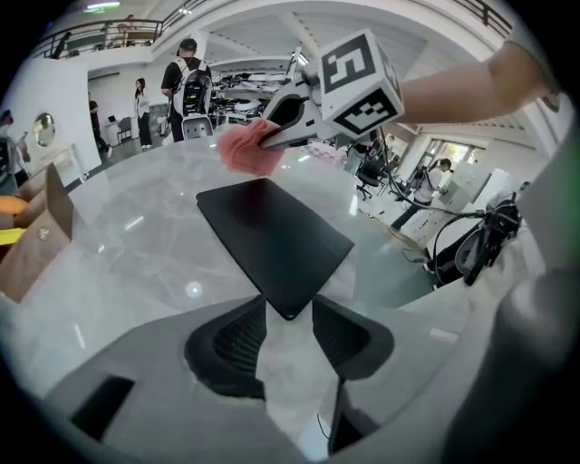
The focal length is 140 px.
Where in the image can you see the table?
[119, 264]

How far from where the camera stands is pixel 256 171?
0.25m

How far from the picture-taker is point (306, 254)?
0.18 m

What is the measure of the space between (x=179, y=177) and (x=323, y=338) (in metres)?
0.36

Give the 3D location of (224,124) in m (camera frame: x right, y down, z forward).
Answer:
(-1.442, -2.295, 2.425)

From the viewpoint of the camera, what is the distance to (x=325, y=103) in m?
0.10

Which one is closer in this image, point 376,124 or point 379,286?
point 376,124

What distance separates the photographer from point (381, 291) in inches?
51.95

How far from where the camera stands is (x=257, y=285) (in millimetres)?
138

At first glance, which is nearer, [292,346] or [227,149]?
[292,346]

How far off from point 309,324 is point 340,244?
0.13 m

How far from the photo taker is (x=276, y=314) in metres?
0.12

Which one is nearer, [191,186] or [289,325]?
[289,325]

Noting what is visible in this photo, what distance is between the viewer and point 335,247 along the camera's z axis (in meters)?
0.20

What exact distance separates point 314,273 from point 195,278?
13.8 cm

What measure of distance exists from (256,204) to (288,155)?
1.150ft

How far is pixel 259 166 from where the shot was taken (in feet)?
0.80

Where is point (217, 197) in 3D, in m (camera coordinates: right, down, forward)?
(-0.121, -0.053, 0.213)
